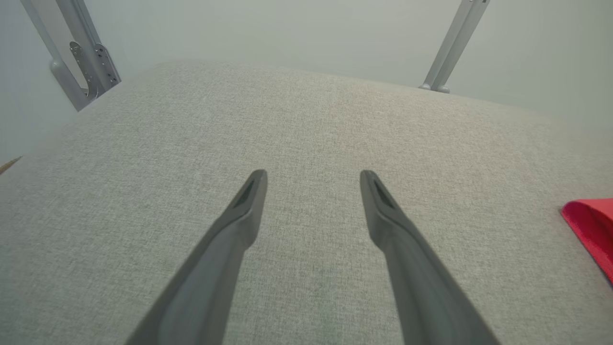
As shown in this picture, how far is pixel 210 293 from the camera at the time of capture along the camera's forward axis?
0.061m

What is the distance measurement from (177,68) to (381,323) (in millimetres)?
371

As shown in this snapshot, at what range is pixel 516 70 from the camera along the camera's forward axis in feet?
2.132

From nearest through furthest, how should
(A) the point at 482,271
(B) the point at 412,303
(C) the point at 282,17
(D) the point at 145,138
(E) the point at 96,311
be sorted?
(B) the point at 412,303 → (E) the point at 96,311 → (A) the point at 482,271 → (D) the point at 145,138 → (C) the point at 282,17

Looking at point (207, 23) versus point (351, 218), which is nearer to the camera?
point (351, 218)

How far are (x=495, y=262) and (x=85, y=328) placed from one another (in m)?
0.266

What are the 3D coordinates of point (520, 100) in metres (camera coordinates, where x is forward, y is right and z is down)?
(0.729, 0.676, -0.215)

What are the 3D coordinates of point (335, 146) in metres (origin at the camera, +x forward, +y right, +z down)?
(0.234, 0.027, -0.020)

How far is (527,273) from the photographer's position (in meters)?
0.166

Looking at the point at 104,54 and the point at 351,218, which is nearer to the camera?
the point at 351,218

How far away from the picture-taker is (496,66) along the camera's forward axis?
64.3cm

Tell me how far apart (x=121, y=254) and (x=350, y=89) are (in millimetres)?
304

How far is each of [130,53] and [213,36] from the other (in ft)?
0.831

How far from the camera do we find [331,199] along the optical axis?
19.1 cm

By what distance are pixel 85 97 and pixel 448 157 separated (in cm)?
82.4

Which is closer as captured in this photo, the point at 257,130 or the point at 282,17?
the point at 257,130

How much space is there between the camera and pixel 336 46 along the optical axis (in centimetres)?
62.6

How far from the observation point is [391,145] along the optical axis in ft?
0.803

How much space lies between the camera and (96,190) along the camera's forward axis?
0.575 feet

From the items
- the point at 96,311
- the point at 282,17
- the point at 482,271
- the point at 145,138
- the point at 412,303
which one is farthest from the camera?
the point at 282,17

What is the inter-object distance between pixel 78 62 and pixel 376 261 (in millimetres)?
852

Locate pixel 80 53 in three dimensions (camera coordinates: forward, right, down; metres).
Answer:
(0.579, -0.603, -0.301)

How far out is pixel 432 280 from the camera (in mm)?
63
